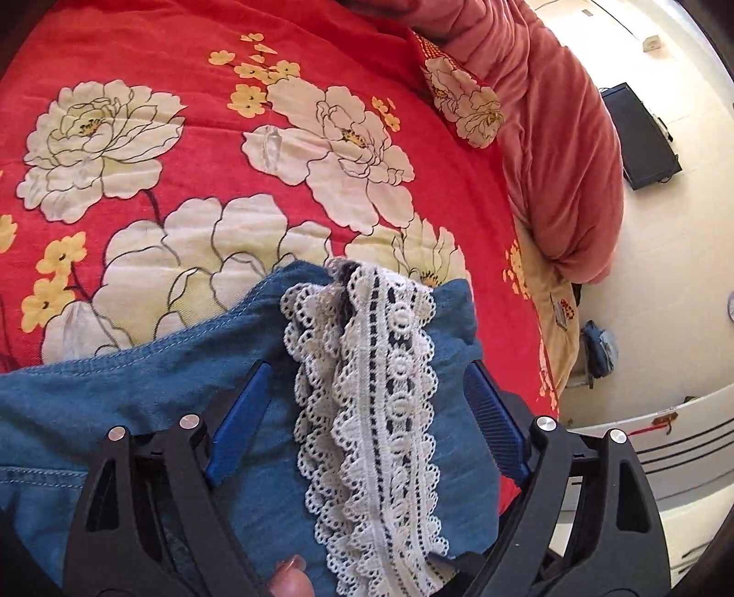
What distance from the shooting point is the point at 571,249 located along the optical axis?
19.82 inches

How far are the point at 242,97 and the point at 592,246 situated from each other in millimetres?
617

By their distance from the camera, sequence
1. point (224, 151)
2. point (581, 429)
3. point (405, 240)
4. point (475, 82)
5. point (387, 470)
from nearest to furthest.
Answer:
point (387, 470), point (224, 151), point (405, 240), point (475, 82), point (581, 429)

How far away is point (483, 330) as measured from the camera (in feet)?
0.852

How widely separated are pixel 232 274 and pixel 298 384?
0.059m

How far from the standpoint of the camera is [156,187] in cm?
10.5

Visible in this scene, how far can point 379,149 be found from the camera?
23.7cm

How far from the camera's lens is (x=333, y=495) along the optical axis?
9.7 cm

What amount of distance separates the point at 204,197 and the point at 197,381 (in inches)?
3.56

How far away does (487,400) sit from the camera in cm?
9.1

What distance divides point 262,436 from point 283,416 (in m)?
0.013

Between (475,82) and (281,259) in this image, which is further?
(475,82)

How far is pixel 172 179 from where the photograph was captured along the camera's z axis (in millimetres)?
112

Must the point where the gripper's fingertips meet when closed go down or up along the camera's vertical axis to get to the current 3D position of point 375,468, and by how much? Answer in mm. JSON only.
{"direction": "down", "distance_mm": 36}

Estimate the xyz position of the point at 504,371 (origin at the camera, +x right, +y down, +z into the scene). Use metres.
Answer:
(0.146, 0.083, 0.264)

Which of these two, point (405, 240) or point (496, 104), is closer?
point (405, 240)

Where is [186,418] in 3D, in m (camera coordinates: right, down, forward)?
(-0.055, 0.038, 0.068)

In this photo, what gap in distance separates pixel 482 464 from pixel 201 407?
18.8cm

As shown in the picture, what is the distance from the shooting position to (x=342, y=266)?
120mm

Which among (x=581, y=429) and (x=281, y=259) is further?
(x=581, y=429)

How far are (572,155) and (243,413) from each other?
595 millimetres

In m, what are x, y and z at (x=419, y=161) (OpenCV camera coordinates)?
(0.059, -0.143, 0.281)

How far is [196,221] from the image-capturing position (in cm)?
11.7

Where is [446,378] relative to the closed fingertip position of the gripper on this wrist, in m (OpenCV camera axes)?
(0.047, 0.015, 0.025)

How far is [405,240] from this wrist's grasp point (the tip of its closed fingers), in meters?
0.120

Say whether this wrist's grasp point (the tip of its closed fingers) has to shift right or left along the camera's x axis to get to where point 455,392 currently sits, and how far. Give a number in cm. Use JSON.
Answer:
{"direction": "right", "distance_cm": 5.5}

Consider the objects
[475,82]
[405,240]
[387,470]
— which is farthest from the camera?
[475,82]
